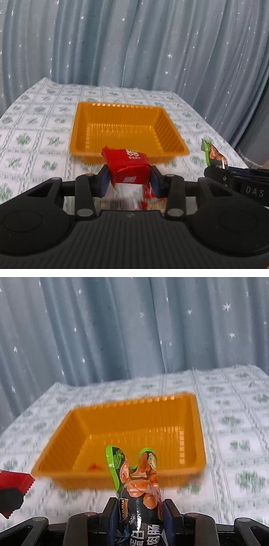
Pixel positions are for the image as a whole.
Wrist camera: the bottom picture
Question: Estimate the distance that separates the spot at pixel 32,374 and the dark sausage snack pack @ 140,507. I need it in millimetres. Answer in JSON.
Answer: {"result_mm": 942}

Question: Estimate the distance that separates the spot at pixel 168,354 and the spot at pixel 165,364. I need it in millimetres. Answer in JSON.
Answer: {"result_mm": 41}

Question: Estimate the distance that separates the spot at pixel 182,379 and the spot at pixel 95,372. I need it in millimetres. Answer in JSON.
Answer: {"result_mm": 363}

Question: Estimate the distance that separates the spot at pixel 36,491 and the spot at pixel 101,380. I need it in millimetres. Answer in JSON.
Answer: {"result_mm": 606}

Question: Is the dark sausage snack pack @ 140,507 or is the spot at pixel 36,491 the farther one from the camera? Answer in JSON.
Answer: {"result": "spot at pixel 36,491"}

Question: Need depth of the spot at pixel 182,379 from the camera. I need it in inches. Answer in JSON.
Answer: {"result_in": 28.8}

